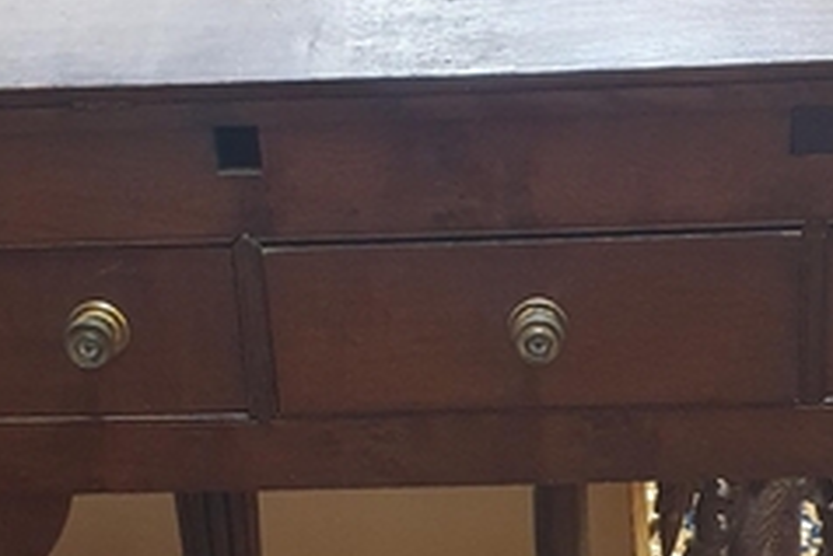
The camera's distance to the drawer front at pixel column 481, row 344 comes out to 1.45 m.
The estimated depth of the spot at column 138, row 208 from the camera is 1.43 m.
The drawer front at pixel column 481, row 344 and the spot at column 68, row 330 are 0.23 m apart.
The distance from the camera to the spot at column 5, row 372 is 1.48 m.
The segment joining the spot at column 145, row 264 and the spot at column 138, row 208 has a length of 0.03 m.
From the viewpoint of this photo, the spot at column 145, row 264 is 1.45 m away.
